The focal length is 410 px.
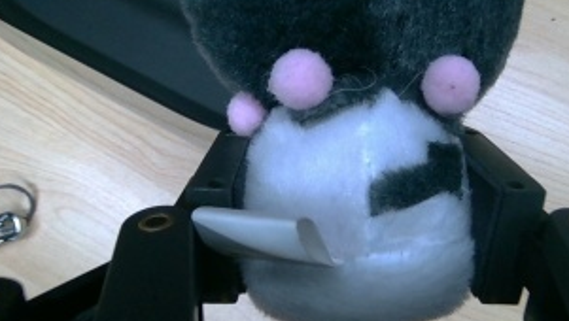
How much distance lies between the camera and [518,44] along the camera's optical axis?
23.9 centimetres

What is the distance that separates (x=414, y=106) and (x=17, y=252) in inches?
11.19

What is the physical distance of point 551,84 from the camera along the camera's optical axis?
23.5 centimetres

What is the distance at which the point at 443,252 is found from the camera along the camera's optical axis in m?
0.075

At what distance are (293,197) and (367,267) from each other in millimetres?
18

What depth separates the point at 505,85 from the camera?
0.783 ft

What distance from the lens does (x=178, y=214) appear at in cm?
7.7

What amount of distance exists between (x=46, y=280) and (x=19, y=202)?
52mm

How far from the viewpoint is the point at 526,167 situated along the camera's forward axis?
235 mm

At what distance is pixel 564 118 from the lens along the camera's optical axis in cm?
23.3

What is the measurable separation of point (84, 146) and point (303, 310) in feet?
0.776

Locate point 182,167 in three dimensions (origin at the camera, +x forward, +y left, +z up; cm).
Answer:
(26.2, 6.3, -0.4)

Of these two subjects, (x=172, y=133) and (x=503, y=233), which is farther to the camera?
(x=172, y=133)

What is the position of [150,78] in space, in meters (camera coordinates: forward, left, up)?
(0.267, 0.086, 0.053)

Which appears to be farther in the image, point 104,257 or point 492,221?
point 104,257

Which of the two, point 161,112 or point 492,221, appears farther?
point 161,112

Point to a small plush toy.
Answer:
(358, 101)

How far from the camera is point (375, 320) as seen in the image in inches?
2.96
